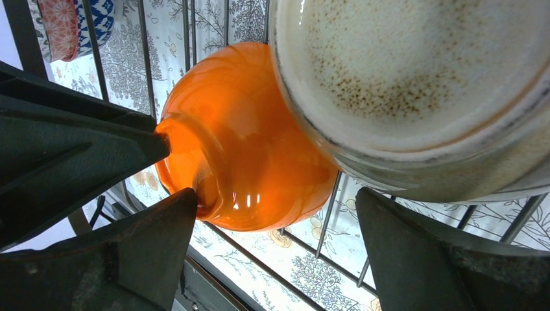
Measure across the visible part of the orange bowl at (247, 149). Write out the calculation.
Real size ≈ 9.6 cm
Edge pixels: (190, 70), (279, 228)
Size in pixels = √((279 − 190)² + (228 − 70)²) = 181 px
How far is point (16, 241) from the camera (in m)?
0.116
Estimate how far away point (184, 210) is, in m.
0.129
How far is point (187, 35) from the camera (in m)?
0.228
